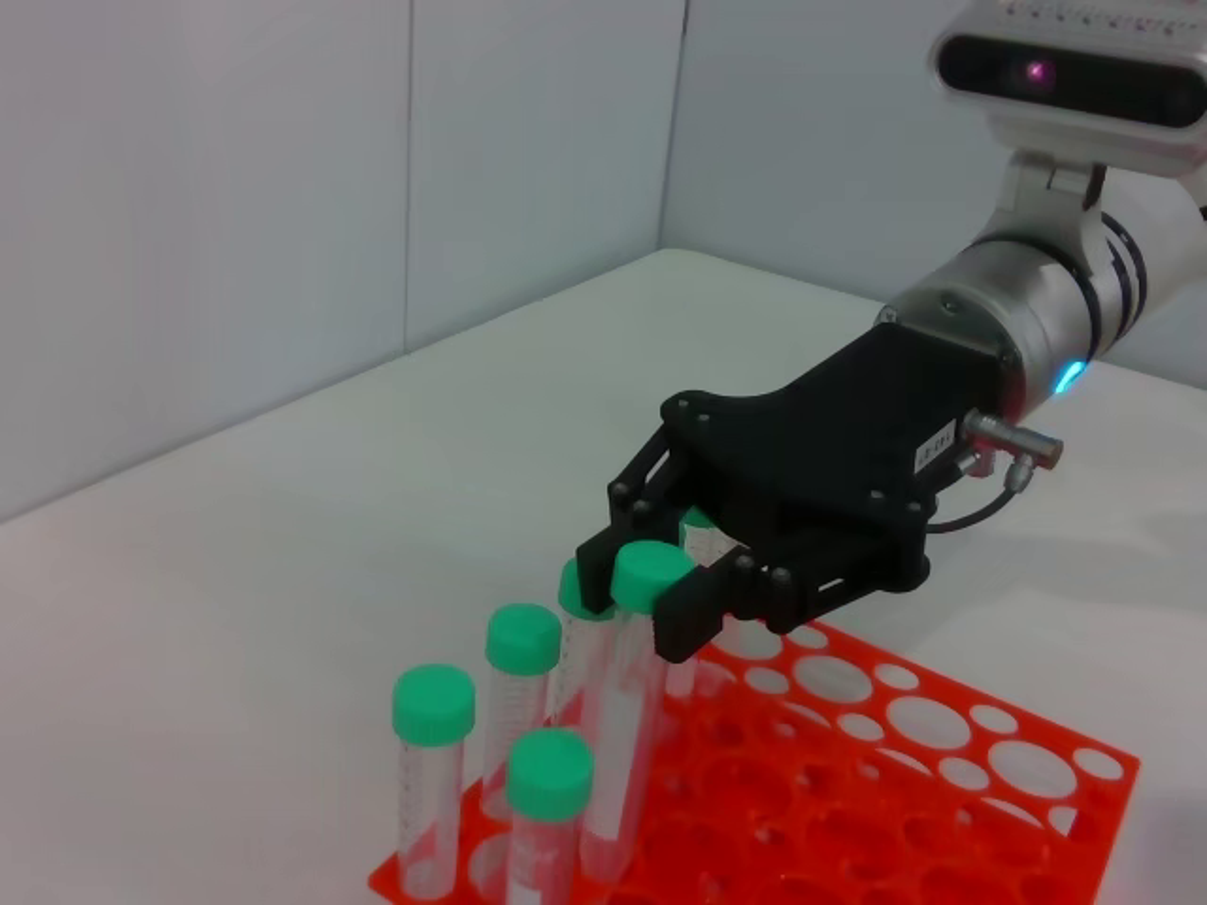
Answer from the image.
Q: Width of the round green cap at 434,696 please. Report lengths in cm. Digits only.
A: 2.0
